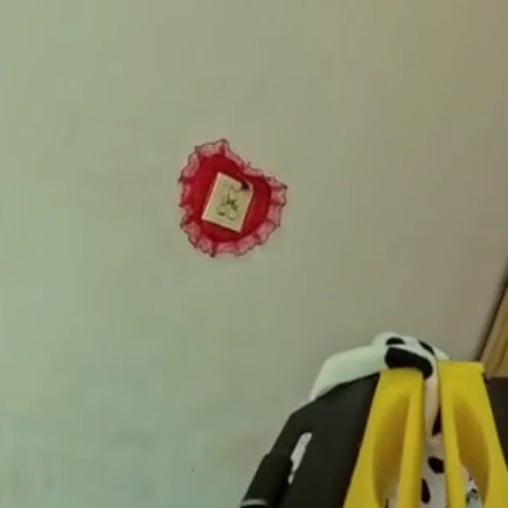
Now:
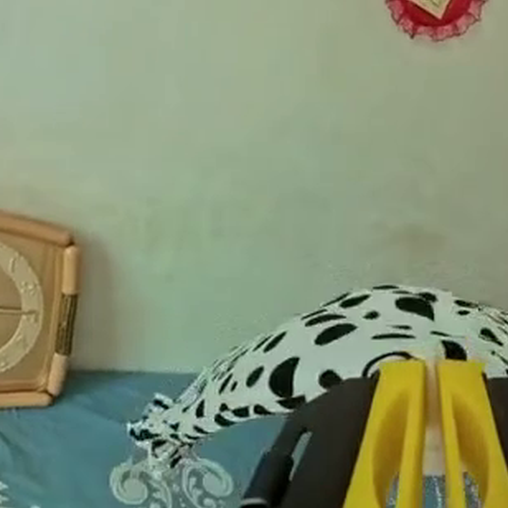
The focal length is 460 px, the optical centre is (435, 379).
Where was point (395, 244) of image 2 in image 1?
[228, 461]
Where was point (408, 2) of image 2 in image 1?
[204, 222]
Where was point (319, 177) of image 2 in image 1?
[139, 414]
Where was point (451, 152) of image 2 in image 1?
[270, 359]
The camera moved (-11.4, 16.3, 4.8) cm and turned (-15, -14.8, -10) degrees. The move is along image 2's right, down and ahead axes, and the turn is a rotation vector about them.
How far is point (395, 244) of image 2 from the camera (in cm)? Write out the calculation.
Same point in image 1: (228, 461)
Lens distortion: too large to triangulate
Depth ≈ 107.1 cm
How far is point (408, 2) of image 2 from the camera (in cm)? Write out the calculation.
Same point in image 1: (204, 222)
Lens distortion: too large to triangulate
Depth ≈ 70.7 cm
